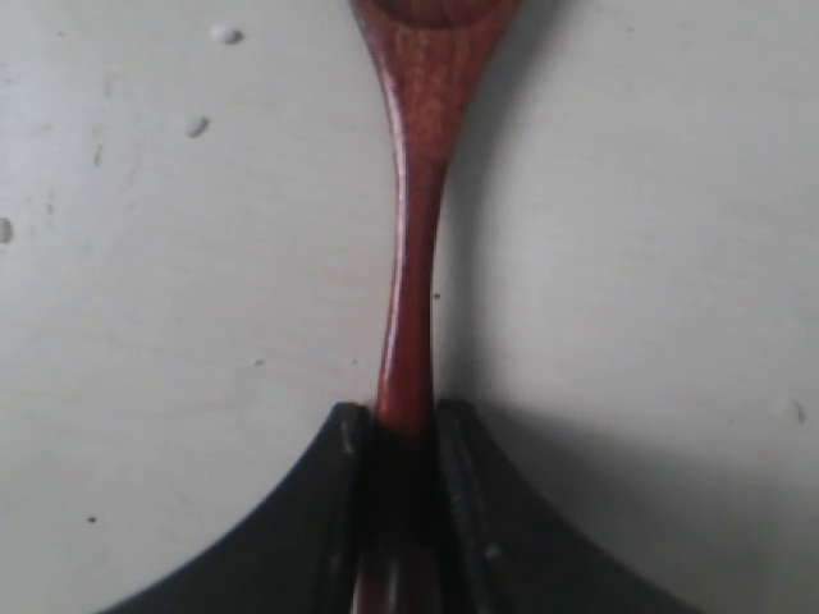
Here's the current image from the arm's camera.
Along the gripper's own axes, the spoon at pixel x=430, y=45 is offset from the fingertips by 5 millimetres to the right, 72 millimetres up and 13 millimetres forward.
